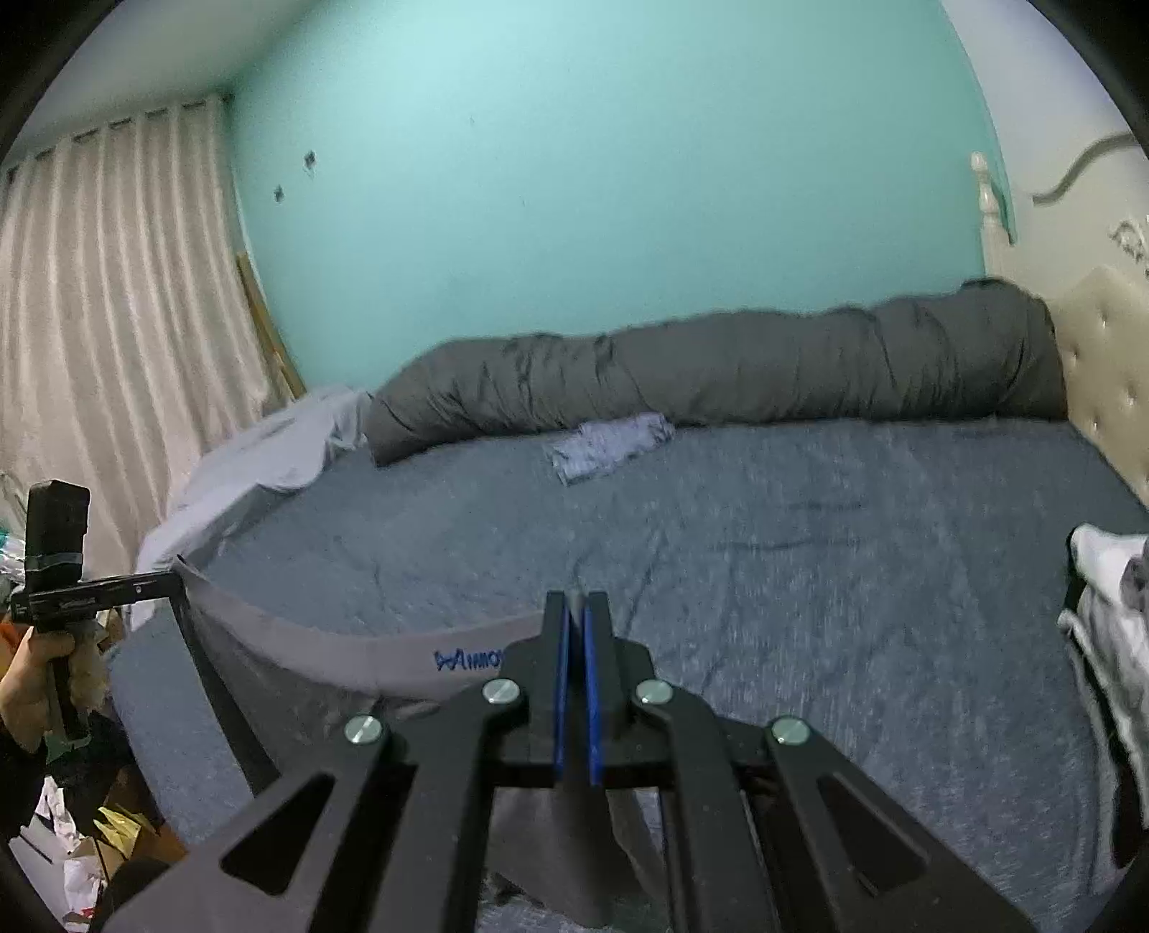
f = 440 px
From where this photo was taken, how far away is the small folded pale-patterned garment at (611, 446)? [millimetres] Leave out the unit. 861
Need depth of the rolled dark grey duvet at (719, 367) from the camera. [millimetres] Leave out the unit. 822
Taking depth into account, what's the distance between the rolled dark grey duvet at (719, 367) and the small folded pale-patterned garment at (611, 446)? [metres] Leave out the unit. 0.270
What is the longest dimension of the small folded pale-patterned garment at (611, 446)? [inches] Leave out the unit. 9.5
